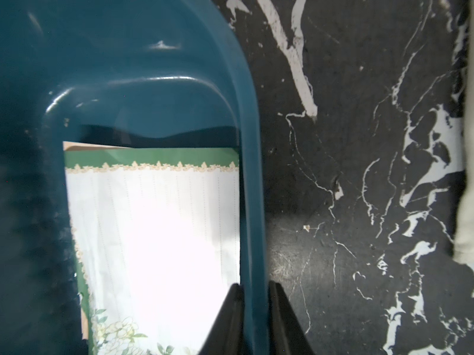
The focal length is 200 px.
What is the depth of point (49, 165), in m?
0.132
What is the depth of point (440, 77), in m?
0.113
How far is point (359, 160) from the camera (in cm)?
12.4
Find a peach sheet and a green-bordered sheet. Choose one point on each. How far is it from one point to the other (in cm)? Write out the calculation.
Peach sheet: pixel (73, 148), depth ≈ 11.8 cm
Green-bordered sheet: pixel (153, 230), depth ≈ 12.4 cm
Difference in the image plane ≈ 6.4 cm
Depth difference = 12.4 − 11.8 = 0.6 cm
Straight-line distance = √(difference in the image plane² + depth difference²) = √(6.4² + 0.6²) = 6.4 cm
